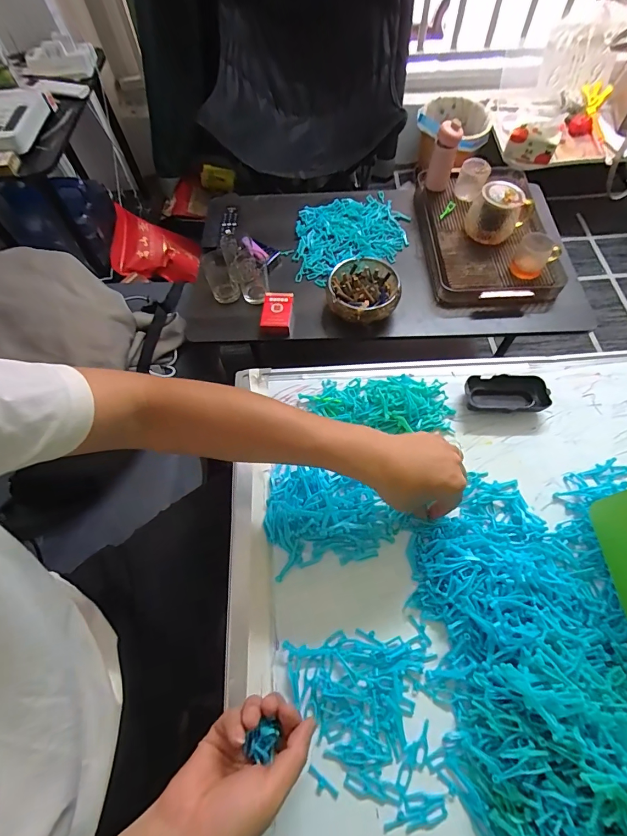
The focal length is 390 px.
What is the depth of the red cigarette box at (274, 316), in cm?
76.9
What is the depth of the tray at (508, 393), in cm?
54.2
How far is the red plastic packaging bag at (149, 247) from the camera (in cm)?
125.7
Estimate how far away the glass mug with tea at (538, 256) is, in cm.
76.1
